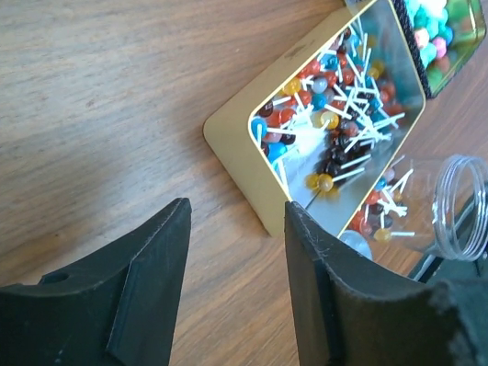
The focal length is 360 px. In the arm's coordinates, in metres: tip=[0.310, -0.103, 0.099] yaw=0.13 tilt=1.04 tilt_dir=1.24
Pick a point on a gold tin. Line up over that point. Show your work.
Gold tin: pixel (227, 129)
Where the gripper would land: (153, 192)
Error right in the image ≈ 0.035 m
Error up in the image ≈ 0.039 m
Image right, in the arm's axes = (cos(yaw), sin(yaw)) = (cos(0.13), sin(0.13)) = (0.992, 0.130)
Image up, in the arm's axes = (-sin(yaw), cos(yaw)) = (-0.130, 0.992)
Move = error right · image right + error up · image up = 0.035 · (0.992, 0.130) + 0.039 · (-0.130, 0.992) = (0.030, 0.043) m
New position = tip + move = (0.310, -0.103) + (0.030, 0.043) = (0.340, -0.060) m
Length of the move = √(0.030² + 0.043²) = 0.052 m
Lined up before the move (within 0.02 m)? 0.052 ≥ 0.02, so no
